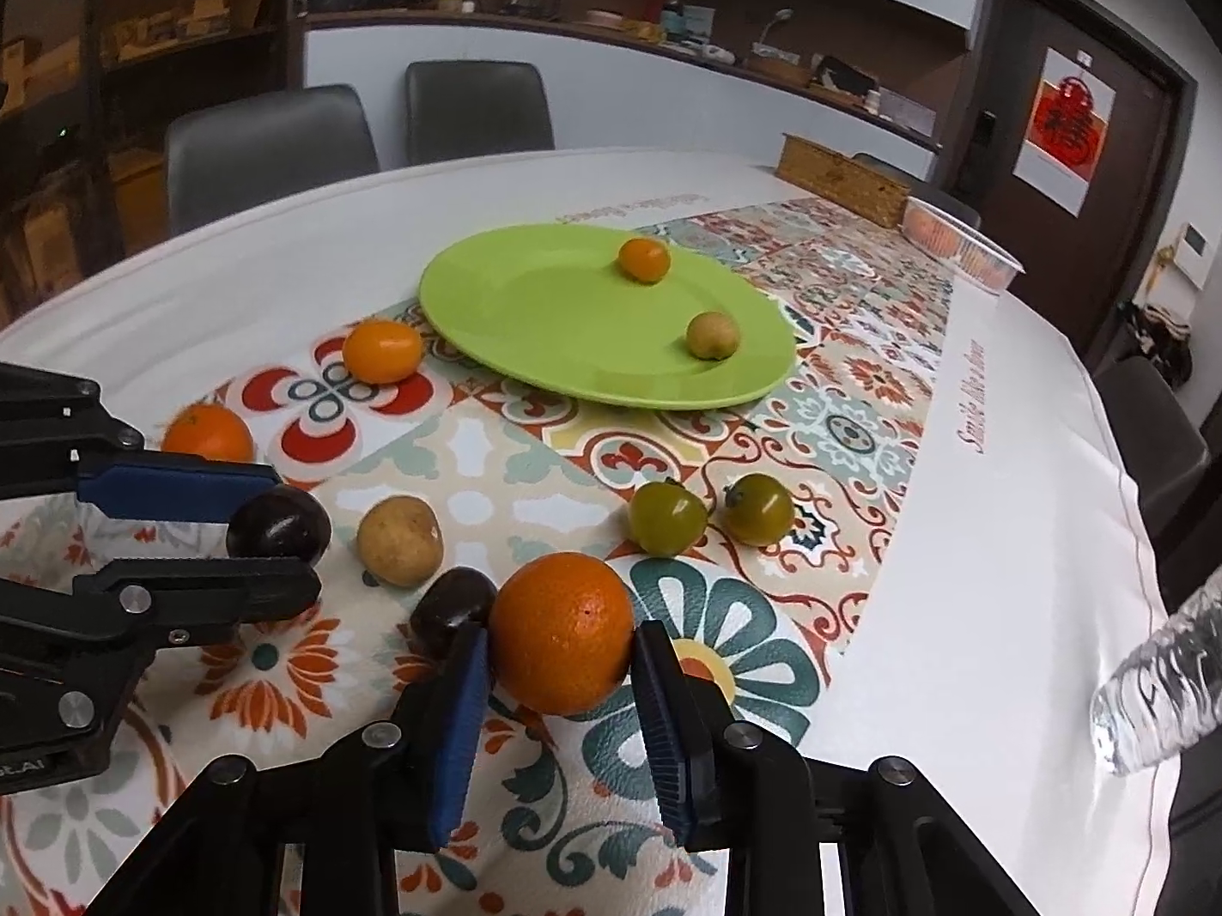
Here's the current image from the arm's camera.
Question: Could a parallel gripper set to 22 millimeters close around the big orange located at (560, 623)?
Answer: no

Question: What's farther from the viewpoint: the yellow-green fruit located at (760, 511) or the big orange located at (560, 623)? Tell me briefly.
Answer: The yellow-green fruit, by depth.

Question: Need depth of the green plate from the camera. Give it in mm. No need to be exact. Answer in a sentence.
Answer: Its depth is about 301 millimeters.

